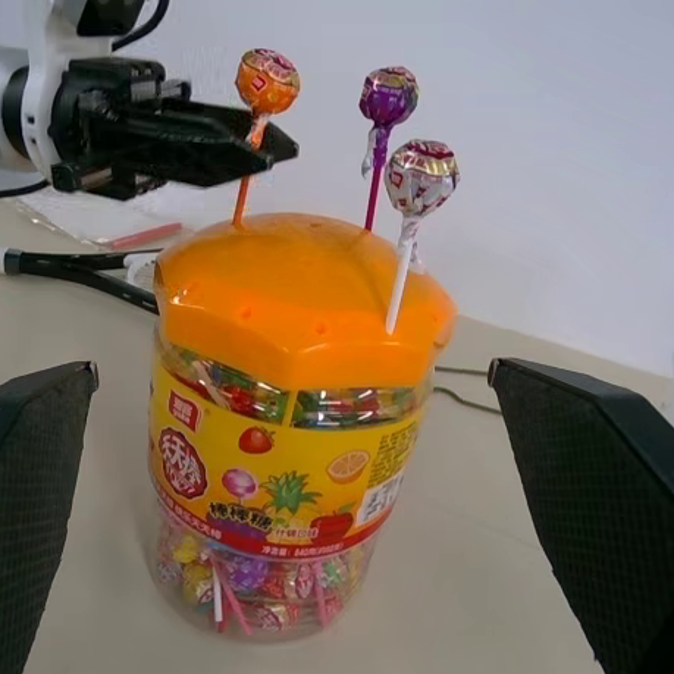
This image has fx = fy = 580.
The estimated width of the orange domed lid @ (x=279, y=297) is 12.2 cm.
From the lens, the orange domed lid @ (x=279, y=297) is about 22.4 cm away.
